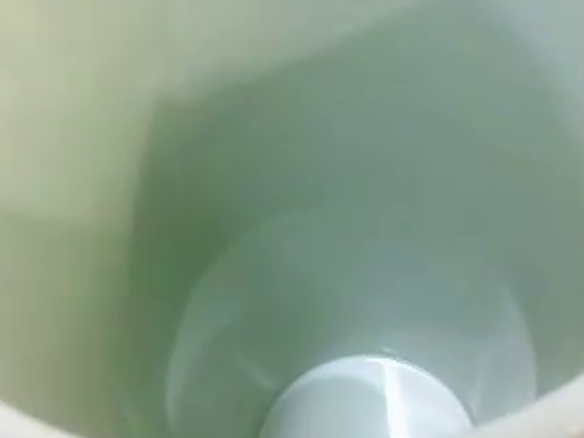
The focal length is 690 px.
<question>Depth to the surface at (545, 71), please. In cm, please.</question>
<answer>10.7 centimeters.</answer>
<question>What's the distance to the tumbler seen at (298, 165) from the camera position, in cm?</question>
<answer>14.4 centimeters.</answer>
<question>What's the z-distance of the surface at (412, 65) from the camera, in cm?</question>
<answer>12.4 centimeters.</answer>
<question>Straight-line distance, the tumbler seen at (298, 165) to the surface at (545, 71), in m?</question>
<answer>0.057 meters.</answer>
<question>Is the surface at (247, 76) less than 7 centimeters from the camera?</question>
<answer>No.</answer>
